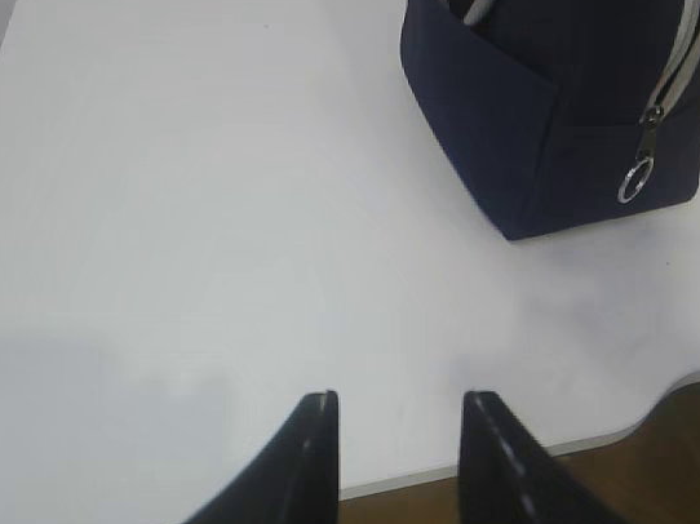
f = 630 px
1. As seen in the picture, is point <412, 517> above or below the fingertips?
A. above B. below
B
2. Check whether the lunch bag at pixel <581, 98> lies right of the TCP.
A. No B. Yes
B
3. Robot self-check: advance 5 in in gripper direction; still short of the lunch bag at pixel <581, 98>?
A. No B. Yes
B
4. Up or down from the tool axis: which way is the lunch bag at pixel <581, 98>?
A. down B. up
B
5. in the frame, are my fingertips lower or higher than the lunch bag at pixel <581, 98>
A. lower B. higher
A
